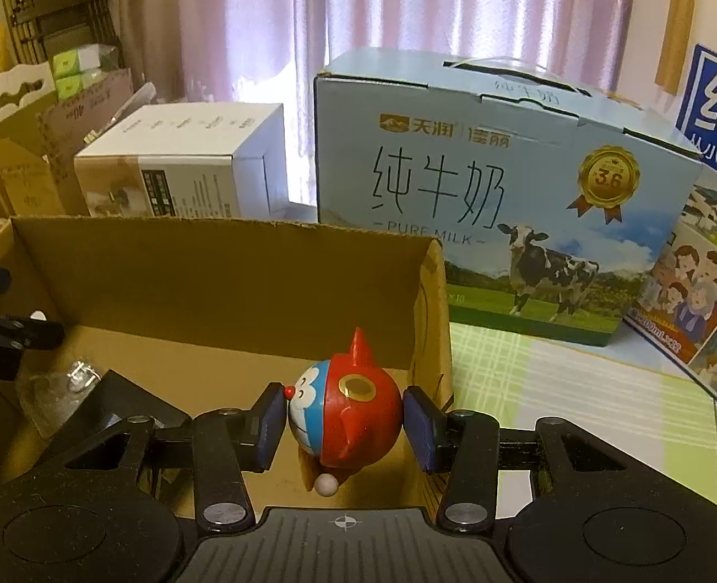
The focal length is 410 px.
(1) Looking at this photo, what's the depth of the spot at (364, 441) in inches? Leave out the unit.
Solution: 4.8
(2) Looking at this photo, what's the depth of the spot at (495, 408) in inches? Leave out the unit.
Solution: 11.5
(3) Looking at this photo, what's the depth of the spot at (166, 92) in inches? Leave out the unit.
Solution: 52.7
(4) Looking at this photo, what's the depth of the spot at (129, 414) in inches? Leave out the unit.
Solution: 8.8
(5) Looking at this photo, what's the depth of the spot at (240, 60) in inches? Leave out the unit.
Solution: 47.2
(6) Looking at this photo, what's the depth of the spot at (127, 249) in inches? Leave out the unit.
Solution: 10.0
